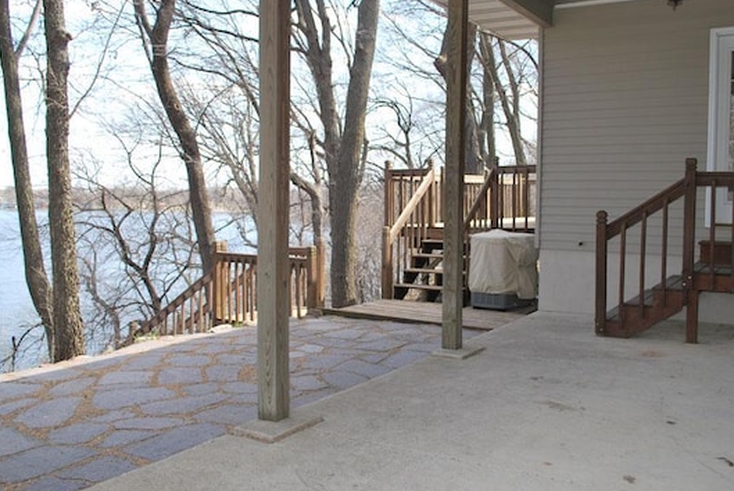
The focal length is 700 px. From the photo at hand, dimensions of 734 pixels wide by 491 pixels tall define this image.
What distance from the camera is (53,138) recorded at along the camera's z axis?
10663 mm

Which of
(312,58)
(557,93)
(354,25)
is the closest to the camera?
(557,93)

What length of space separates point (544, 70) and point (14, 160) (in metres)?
8.92

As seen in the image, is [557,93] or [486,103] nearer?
[557,93]

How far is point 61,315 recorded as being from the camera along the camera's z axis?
10.6 metres

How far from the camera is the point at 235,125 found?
52.5 ft

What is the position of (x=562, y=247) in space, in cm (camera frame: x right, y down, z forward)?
(204, 2, 724)

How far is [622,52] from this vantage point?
6830 millimetres

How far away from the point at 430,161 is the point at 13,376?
6.01m

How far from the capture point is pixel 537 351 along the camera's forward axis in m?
5.35

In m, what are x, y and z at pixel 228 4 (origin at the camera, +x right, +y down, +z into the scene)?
(-2.93, -5.10, 14.96)

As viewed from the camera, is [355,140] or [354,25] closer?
[355,140]

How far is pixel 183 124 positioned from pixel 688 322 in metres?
9.84

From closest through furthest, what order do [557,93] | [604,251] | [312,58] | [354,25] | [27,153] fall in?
[604,251], [557,93], [27,153], [312,58], [354,25]

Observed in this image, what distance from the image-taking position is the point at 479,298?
800 cm

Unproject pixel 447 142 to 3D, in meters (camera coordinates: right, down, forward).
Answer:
(0.59, -0.76, 5.14)

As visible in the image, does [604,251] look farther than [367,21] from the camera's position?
No

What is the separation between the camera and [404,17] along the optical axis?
18670 millimetres

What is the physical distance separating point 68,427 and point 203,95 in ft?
40.2

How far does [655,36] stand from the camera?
6.65 meters

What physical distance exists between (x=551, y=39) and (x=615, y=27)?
2.09 ft

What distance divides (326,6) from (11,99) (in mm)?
7151

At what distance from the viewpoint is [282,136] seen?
3430 mm
